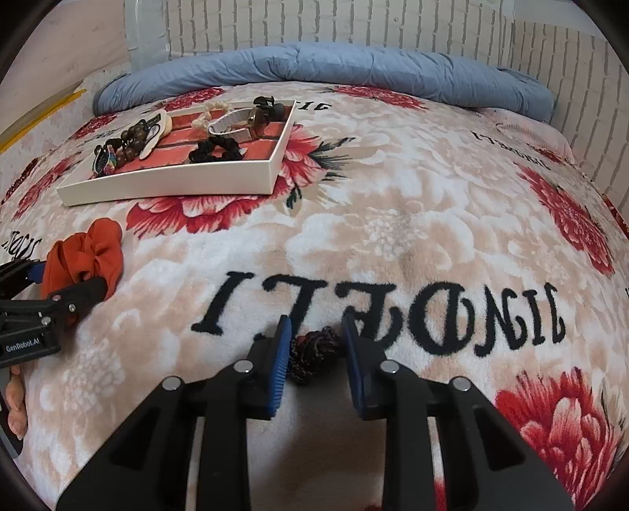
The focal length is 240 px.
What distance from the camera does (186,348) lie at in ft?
0.376

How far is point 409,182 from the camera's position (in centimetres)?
22.9

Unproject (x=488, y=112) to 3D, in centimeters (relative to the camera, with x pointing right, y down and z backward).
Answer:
(58.9, -49.5, -55.4)

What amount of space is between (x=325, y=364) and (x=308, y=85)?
74.3 cm

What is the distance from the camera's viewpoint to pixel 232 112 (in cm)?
28.2

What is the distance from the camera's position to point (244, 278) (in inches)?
5.90

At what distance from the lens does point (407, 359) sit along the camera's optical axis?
0.114 metres

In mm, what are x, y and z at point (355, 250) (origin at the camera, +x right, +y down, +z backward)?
(28, -5, -170)

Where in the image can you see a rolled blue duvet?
(322, 72)

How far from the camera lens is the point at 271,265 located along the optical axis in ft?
0.518

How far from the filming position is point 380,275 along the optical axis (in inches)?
6.07

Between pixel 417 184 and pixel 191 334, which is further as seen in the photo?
pixel 417 184

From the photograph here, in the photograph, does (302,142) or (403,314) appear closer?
(403,314)

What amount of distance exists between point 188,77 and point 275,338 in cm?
95.9

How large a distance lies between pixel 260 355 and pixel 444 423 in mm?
73

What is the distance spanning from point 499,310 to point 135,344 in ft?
0.780

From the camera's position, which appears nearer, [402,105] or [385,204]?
[385,204]

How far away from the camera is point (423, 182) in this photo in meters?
0.230
